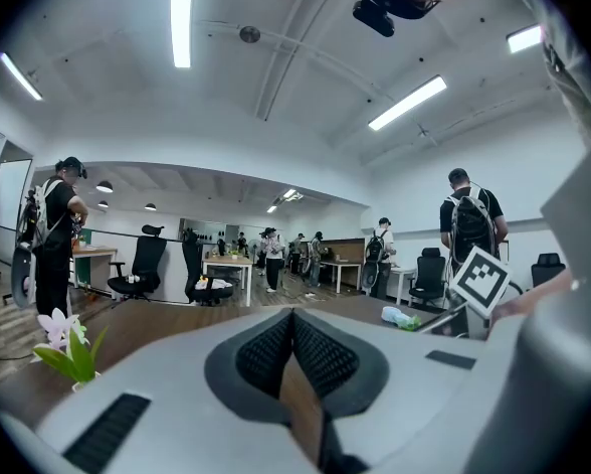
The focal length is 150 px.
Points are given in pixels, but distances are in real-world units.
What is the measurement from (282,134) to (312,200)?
3361mm

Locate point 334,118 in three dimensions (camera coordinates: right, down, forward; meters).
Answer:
(0.739, -2.222, 2.373)

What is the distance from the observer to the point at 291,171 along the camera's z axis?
261.0cm

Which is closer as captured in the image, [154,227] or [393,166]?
[154,227]

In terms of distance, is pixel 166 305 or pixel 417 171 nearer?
pixel 166 305

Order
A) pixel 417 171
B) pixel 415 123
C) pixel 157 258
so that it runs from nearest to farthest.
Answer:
pixel 157 258, pixel 415 123, pixel 417 171

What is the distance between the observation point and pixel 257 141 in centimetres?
236.4

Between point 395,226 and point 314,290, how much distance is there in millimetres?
2465

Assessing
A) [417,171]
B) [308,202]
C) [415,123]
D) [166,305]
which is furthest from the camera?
[308,202]

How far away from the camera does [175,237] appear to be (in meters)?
5.408

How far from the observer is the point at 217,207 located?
508.6cm

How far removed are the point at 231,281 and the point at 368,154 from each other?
15.190 feet

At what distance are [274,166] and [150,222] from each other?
21.101 ft

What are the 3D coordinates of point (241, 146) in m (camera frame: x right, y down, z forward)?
(-0.904, -1.535, 2.254)

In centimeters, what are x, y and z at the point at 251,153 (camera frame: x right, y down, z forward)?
(-73.7, -142.0, 232.3)

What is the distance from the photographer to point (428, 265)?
2150 mm

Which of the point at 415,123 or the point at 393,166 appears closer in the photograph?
the point at 415,123

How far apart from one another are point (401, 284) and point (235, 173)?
3.332 metres

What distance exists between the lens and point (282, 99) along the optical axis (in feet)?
6.410

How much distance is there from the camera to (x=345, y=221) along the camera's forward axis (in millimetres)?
4491

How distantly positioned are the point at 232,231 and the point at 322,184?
12.370ft

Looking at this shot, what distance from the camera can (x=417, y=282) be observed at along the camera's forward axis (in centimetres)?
224.3

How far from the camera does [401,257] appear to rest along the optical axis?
9.104ft
